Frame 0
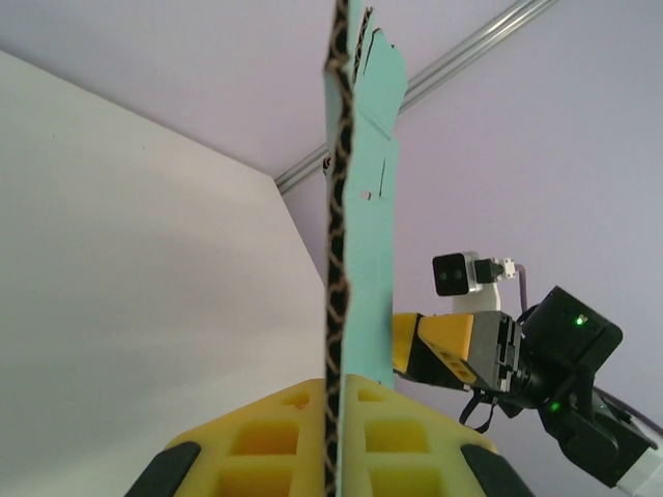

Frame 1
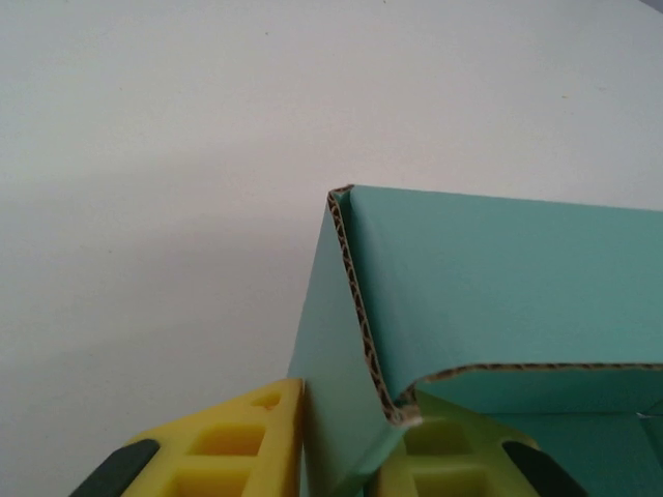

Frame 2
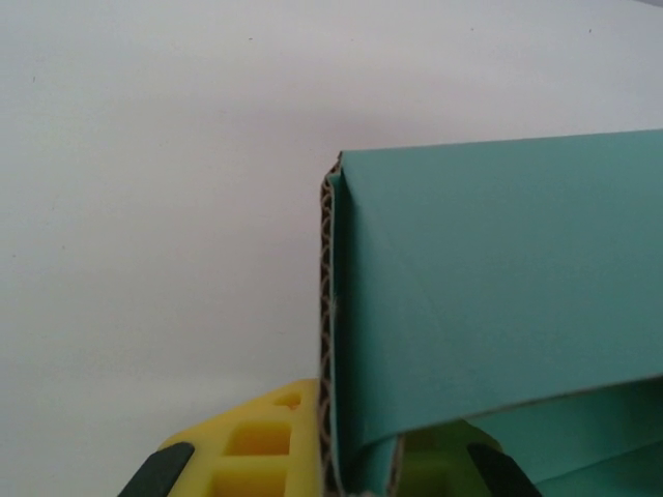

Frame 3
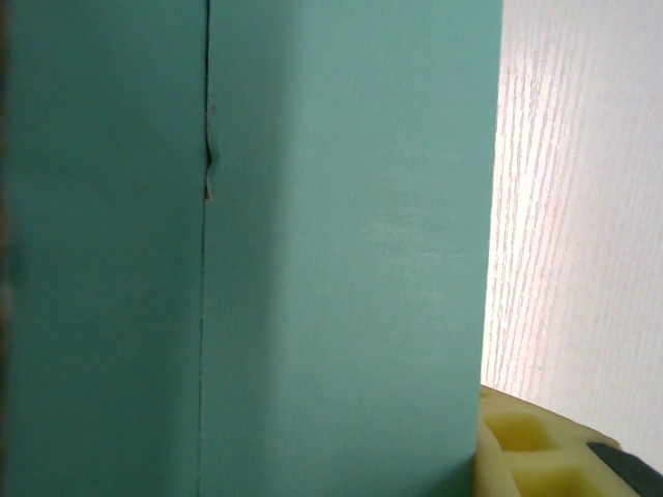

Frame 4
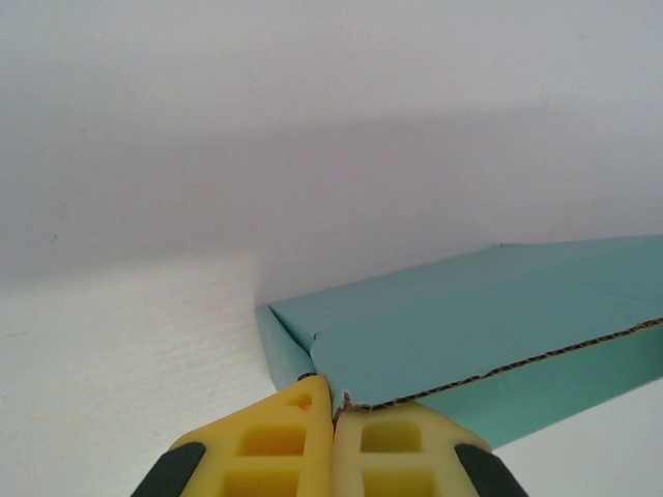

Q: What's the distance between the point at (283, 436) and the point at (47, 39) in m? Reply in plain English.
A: From the point at (283, 436) to the point at (47, 39) it is 0.210 meters.
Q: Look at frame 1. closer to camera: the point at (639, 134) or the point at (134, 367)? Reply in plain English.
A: Comparing the point at (639, 134) with the point at (134, 367), the nearer to the camera is the point at (134, 367).
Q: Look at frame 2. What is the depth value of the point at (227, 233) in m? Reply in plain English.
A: The camera sees the point at (227, 233) at a depth of 0.226 meters.
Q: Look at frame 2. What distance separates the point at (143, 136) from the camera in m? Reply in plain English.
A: Seen from the camera, the point at (143, 136) lies at a depth of 0.238 meters.
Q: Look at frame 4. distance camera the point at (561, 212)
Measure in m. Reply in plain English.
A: The image puts the point at (561, 212) at a depth of 0.255 meters.
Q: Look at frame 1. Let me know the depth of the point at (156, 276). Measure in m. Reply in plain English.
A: The point at (156, 276) has a depth from the camera of 0.164 meters.
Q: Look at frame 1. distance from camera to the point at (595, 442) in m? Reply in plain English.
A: The point at (595, 442) appears at a camera distance of 0.156 meters.
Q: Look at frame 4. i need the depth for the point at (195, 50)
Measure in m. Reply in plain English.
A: The point at (195, 50) sits 0.201 meters from the camera.
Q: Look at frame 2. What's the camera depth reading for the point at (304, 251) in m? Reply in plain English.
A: The distance between the lens and the point at (304, 251) is 0.232 meters.
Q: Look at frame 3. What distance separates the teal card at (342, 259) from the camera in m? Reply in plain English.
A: Along the camera's viewing axis, the teal card at (342, 259) is 0.053 meters out.
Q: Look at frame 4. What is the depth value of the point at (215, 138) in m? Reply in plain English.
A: The point at (215, 138) lies at roughly 0.202 meters from the camera.
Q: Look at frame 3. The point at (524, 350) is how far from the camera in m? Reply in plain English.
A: The z-distance from the camera to the point at (524, 350) is 0.170 meters.
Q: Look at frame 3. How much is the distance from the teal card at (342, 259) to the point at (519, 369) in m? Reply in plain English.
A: The distance from the teal card at (342, 259) to the point at (519, 369) is 0.150 meters.
